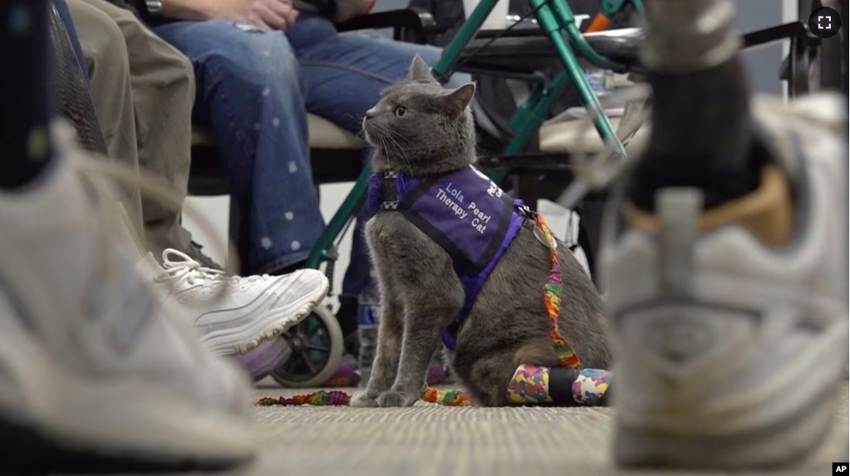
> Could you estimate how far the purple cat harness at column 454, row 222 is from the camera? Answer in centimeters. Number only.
215.0
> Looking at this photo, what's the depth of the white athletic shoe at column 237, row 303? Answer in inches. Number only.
85.6
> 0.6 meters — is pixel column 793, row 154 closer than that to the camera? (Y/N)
N
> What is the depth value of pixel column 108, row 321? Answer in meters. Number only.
1.227
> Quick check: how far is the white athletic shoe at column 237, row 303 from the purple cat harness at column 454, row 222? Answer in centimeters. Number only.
27.3
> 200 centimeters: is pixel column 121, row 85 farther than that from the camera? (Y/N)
Y
